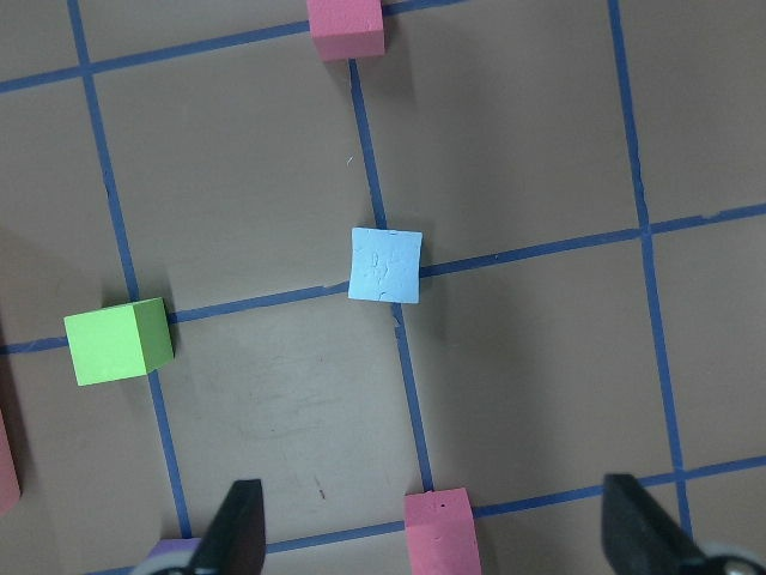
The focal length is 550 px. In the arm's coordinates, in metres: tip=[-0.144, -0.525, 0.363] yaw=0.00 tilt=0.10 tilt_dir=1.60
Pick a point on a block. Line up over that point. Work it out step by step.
Block: at (387, 254)
Where the gripper would land: (404, 344)
Gap right in the picture ≈ -0.013 m
Gap up in the picture ≈ 0.082 m
Picture right, in the arm's axes = (cos(yaw), sin(yaw)) = (cos(0.00), sin(0.00)) = (1.000, 0.000)
Picture up, in the arm's axes = (-sin(yaw), cos(yaw)) = (0.000, 1.000)
Move = gap right * picture right + gap up * picture up = -0.013 * (1.000, 0.000) + 0.082 * (0.000, 1.000) = (-0.013, 0.082) m
Goal = tip + move = (-0.144, -0.525) + (-0.013, 0.082) = (-0.157, -0.443) m
Distance to move = sqrt((-0.013)^2 + 0.082^2) = 0.083 m
Lined up already (within 0.02 m)? 0.083 >= 0.02, so no
